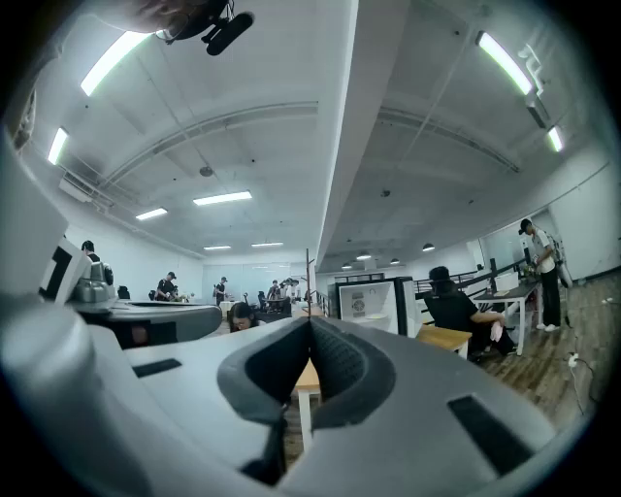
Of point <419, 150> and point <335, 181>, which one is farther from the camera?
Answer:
Looks like point <419, 150>.
